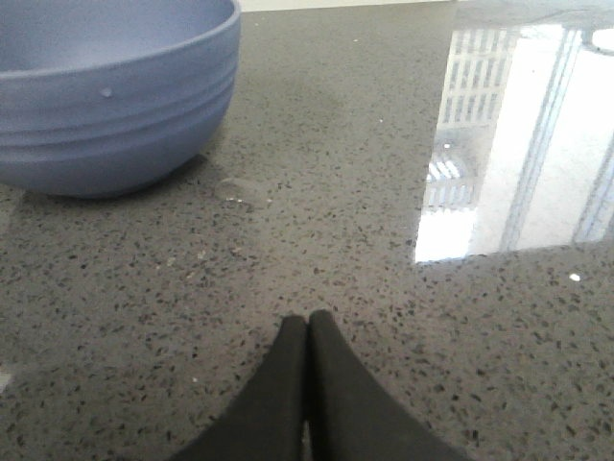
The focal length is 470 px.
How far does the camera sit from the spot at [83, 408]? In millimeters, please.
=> Around 140 mm.
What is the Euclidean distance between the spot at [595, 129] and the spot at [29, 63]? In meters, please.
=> Somewhere around 0.328 m.
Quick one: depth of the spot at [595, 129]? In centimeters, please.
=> About 28.2 cm.
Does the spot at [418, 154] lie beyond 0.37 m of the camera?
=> No.
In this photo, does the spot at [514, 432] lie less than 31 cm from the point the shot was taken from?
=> Yes.
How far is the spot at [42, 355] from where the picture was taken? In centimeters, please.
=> Around 15.5 cm.
